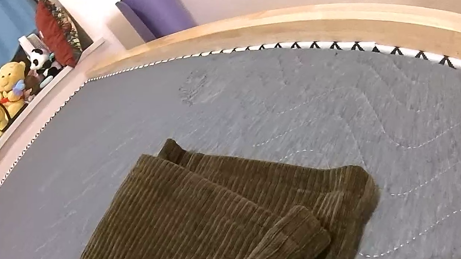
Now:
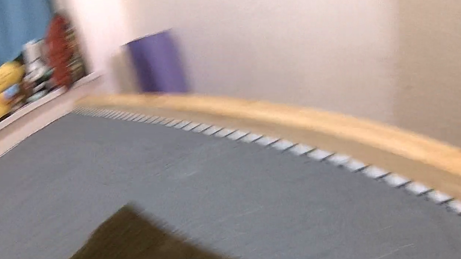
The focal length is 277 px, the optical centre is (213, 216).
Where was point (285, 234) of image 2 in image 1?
[331, 124]
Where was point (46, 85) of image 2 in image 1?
[52, 69]
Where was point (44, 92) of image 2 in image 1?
[52, 76]
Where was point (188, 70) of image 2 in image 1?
[190, 8]
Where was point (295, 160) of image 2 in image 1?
[321, 54]
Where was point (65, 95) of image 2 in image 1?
[74, 70]
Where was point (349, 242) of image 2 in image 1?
[401, 121]
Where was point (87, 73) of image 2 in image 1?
[88, 44]
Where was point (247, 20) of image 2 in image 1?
out of view
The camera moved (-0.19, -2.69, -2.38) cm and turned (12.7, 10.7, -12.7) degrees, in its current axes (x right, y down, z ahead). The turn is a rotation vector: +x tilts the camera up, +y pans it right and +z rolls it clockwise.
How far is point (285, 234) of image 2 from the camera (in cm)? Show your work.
Same point in image 1: (331, 124)
Lens distortion: too large to triangulate
Depth ≈ 26.5 cm
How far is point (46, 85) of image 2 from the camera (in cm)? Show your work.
Same point in image 1: (52, 69)
Lens distortion: too large to triangulate
Depth ≈ 105.4 cm
